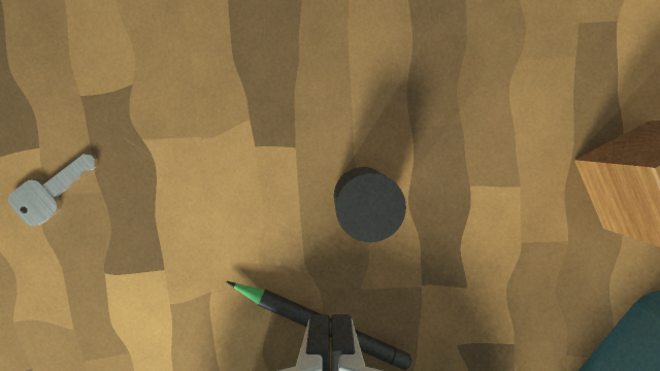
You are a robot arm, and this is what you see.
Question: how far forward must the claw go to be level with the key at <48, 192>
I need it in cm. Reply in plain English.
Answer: The gripper's remaining advance to be level with the key at <48, 192> is 8.2cm.

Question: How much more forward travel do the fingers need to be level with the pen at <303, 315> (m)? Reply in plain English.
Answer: Along where the gripper points, the separation between its tips and the pen at <303, 315> is 0.080m.

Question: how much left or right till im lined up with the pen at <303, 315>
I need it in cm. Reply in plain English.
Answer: Laterally, the pen at <303, 315> lies away from the gripper tips by 1.5cm to the left.

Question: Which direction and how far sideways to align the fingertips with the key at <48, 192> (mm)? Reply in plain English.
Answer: The horizontal offset in the image from the tool tip to the key at <48, 192> is 153mm to the left.

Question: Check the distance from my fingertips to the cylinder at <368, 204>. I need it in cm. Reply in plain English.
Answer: The cylinder at <368, 204> sits 6.8cm from the gripper's fingertips.

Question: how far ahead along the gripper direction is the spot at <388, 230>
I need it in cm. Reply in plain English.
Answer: Along the gripper's pointing direction, the spot at <388, 230> lies ahead of the fingertips by 5.5cm.

